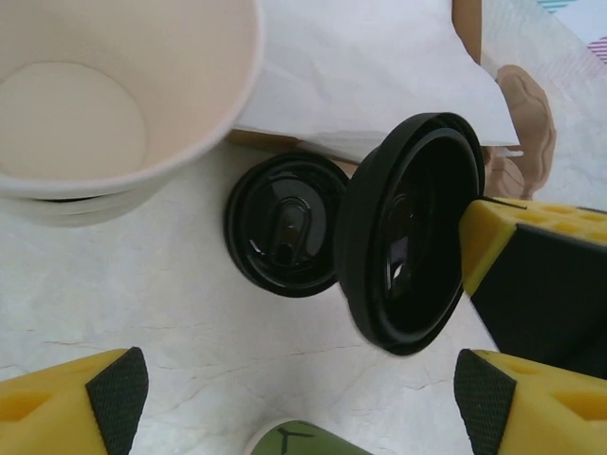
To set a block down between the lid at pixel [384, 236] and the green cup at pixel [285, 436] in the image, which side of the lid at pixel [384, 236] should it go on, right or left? Left.
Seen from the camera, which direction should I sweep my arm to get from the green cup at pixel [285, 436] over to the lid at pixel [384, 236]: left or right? Right.
